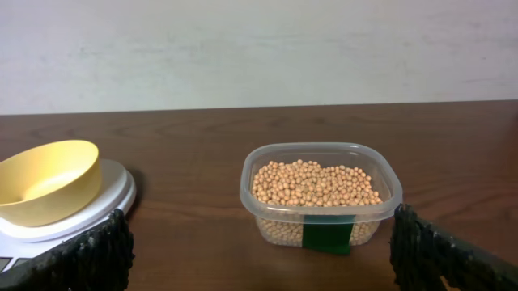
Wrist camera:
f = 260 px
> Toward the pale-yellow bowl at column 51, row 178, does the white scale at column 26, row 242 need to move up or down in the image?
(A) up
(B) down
A
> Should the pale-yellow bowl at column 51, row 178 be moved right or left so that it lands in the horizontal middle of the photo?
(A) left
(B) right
B
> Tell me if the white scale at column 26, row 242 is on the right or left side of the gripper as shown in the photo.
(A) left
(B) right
A
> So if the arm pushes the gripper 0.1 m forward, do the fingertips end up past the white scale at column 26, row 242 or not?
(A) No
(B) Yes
A
